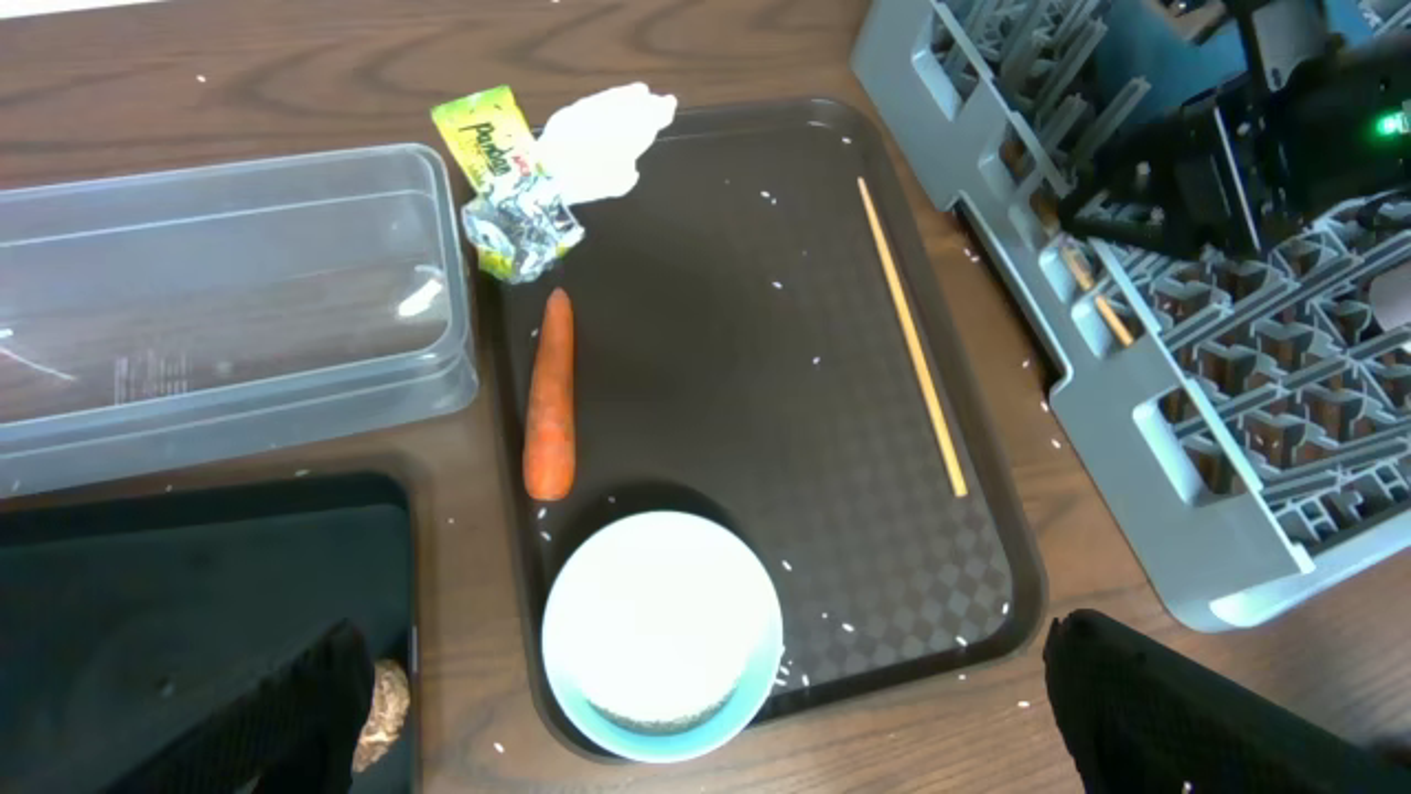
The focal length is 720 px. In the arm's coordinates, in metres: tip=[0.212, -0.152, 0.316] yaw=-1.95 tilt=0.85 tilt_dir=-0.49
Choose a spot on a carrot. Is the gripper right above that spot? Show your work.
Carrot: pixel (552, 442)
Where the gripper would land: (635, 677)
Offset right in the image ≈ -0.054 m
Offset up in the image ≈ 0.124 m
Image right, in the arm's axes = (cos(yaw), sin(yaw)) = (cos(-1.95), sin(-1.95)) = (-0.370, -0.929)
Image up, in the arm's axes = (-sin(yaw), cos(yaw)) = (0.929, -0.370)
Move = offset right · image right + offset up · image up = -0.054 · (-0.370, -0.929) + 0.124 · (0.929, -0.370) = (0.135, 0.004) m
New position = tip + move = (0.212, -0.152) + (0.135, 0.004) = (0.347, -0.148) m
Length of the move = √(0.135² + 0.004²) = 0.135 m
Lined up (within 0.02 m)? 0.135 ≥ 0.02, so no
